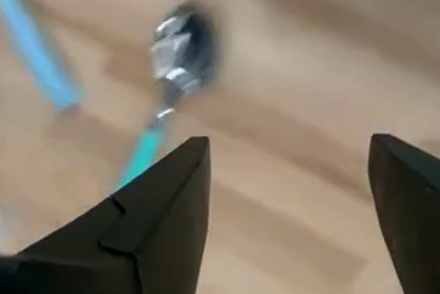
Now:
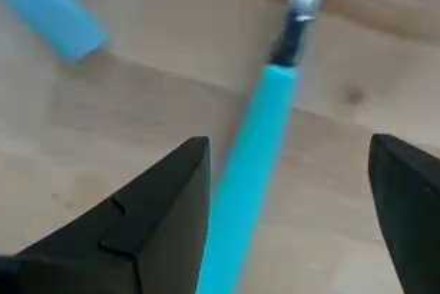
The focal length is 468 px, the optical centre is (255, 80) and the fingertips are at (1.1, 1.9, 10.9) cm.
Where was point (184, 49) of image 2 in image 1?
[113, 113]
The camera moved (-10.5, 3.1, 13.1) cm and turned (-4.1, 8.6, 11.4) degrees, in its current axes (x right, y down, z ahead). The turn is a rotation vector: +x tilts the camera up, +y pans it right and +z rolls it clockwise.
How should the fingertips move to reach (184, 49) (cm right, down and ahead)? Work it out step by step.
In image 1: (113, 113)
Lens distortion: small
With the camera's turn undone = (113, 113) rotated by (4.1, -8.6, -11.4) degrees = (40, 117)
Disparity in x = 40 - 184 = -144 px
Pixels from centre = 40 - 255 = -215 px
Depth = (focal length · move right - pixels from centre · move ahead) / disparity = (468 · (-10.5) - (-215) · 13.1) / (-144) = (-4914 - (-2816.5)) / (-144) = -2097.5 / (-144) = 14.6 cm
Right of the camera = (x - centre x) · depth / focal length = (184 - 255) · 14.6 / 468 = -2.2 cm
Down from the camera = (y - centre y) · depth / focal length = (49 - 80) · 14.6 / 468 = -1.0 cm
From the fingertips = (right, down, depth) - fingertips = (-2.2, -1.0, 14.6) - (1.1, 1.9, 10.9) = (-3.3, -2.9, 3.7) cm
Between the fingers? no
